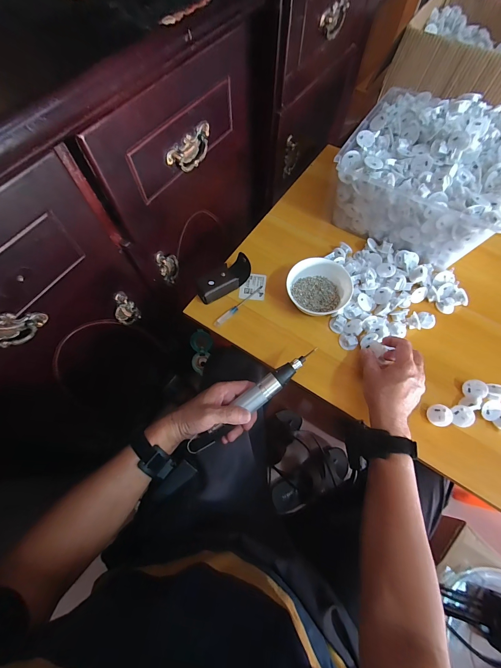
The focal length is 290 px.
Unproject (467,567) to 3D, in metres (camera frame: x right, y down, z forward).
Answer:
(0.398, 0.428, 0.532)

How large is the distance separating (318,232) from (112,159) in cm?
43.0

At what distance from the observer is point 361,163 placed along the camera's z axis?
50.5cm

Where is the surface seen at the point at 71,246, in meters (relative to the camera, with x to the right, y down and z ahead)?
(-0.215, -0.105, 0.349)

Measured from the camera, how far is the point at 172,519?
1.373 feet

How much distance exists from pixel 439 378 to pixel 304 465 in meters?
0.492

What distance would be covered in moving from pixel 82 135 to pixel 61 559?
45.2cm

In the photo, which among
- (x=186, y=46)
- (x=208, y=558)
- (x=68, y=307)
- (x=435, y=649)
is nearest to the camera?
(x=435, y=649)

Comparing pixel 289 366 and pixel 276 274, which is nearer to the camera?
pixel 289 366

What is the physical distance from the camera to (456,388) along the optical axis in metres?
0.488

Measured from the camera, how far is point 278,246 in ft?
2.002

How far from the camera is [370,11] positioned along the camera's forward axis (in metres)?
0.568

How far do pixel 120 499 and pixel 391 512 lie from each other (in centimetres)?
34.1

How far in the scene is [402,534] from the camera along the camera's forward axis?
0.330m

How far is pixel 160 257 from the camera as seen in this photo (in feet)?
1.696

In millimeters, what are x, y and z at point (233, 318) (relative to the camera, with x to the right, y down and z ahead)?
(-31, -29, 533)

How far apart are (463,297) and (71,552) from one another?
0.700 meters

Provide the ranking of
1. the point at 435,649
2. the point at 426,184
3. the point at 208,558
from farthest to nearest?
the point at 426,184
the point at 208,558
the point at 435,649

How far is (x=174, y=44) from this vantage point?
29.7 cm

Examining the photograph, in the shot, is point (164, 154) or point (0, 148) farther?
point (164, 154)

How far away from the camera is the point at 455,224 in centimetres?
48.2

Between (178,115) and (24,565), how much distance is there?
1.774 ft

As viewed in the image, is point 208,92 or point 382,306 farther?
point 382,306
